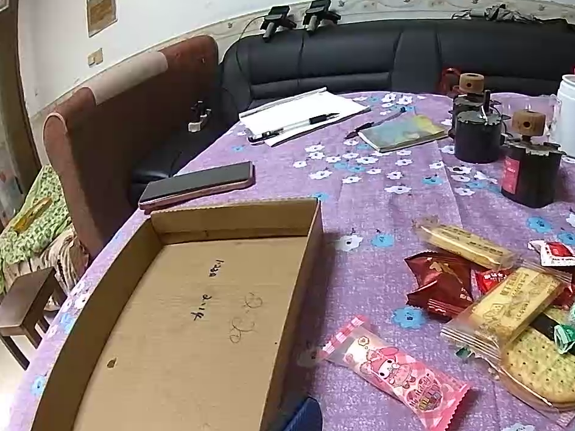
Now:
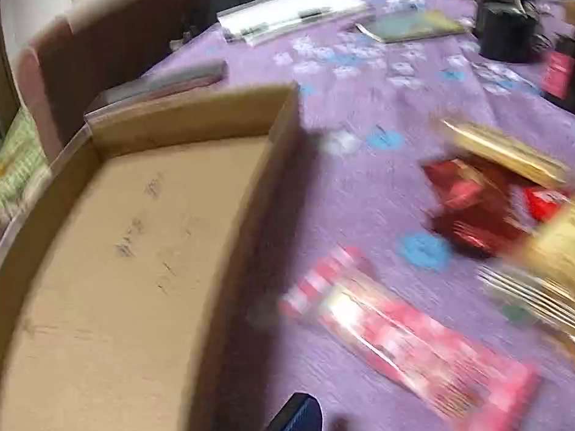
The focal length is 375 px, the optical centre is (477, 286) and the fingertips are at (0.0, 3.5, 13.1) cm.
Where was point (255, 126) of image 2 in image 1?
[292, 229]
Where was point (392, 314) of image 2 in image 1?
[389, 355]
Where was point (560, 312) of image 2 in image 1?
[488, 350]
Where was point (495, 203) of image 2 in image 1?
[451, 284]
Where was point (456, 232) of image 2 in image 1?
[429, 306]
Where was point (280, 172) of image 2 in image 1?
[312, 264]
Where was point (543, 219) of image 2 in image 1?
[485, 292]
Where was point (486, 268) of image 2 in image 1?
[446, 326]
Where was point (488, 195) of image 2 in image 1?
[445, 280]
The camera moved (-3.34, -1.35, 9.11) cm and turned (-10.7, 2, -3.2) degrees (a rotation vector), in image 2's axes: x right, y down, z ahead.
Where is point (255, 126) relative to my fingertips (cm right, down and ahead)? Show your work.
In image 1: (292, 229)
Lens distortion: too large to triangulate
Estimated depth ≈ 19.8 cm
Right of the camera ≈ -14.6 cm
Down from the camera ≈ -10.5 cm
Offset = (right, down, depth) − fingertips = (-14.6, -10.5, 19.8) − (0.0, 3.5, 13.1) = (-14.6, -14.0, 6.7) cm
Between the fingers? no
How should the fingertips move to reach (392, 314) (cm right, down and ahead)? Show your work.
In image 1: (389, 355)
Lens distortion: small
With the camera's turn undone = (389, 355) rotated by (10.7, -2, 3.2) degrees = (375, 279)
Shift in y = 279 − 314 = -35 px
Pixels from centre = 279 − 286 = -7 px
Depth = (focal length × move down − pixels from centre × move ahead) ÷ shift = (375 × (-1.35) − (-7) × 9.11) ÷ (-35) = (-506.25 − (-63.77)) ÷ (-35) = -442.48 ÷ (-35) = 12.6 cm
Right of the camera = (x − centre x) × depth ÷ focal length = (392 − 477) × 12.6 ÷ 375 = -2.9 cm
Down from the camera = (y − centre y) × depth ÷ focal length = (314 − 286) × 12.6 ÷ 375 = 0.9 cm
Offset = (right, down, depth) − fingertips = (-2.9, 0.9, 12.6) − (0.0, 3.5, 13.1) = (-2.9, -2.6, -0.5) cm
Between the fingers? no
